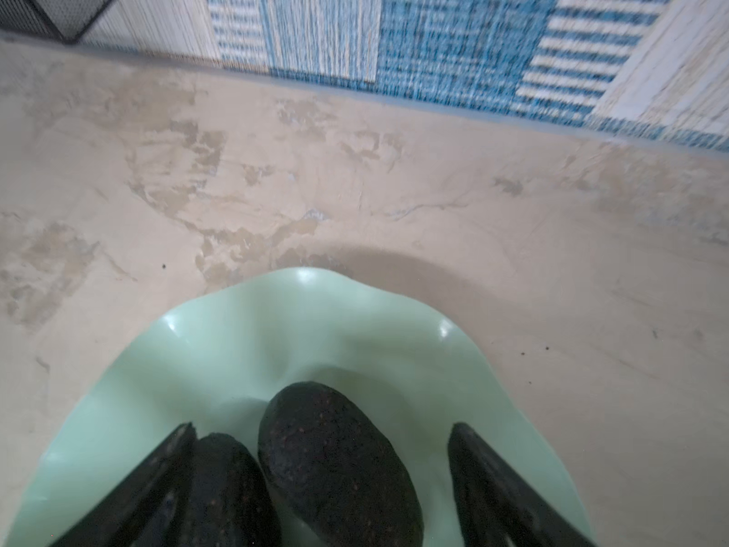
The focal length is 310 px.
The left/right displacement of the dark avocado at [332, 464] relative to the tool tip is 0.5cm to the right.
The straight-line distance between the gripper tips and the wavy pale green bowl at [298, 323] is 7.5cm.
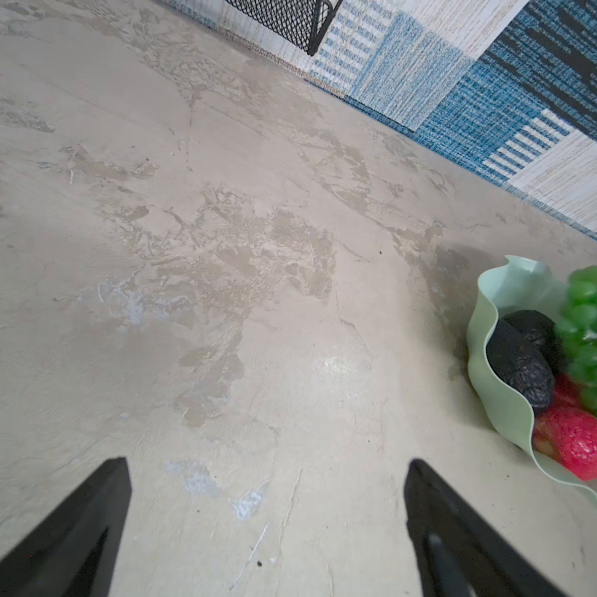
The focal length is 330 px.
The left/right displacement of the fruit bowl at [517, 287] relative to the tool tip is 28.2cm to the right.
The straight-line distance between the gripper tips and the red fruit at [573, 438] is 33.6cm.
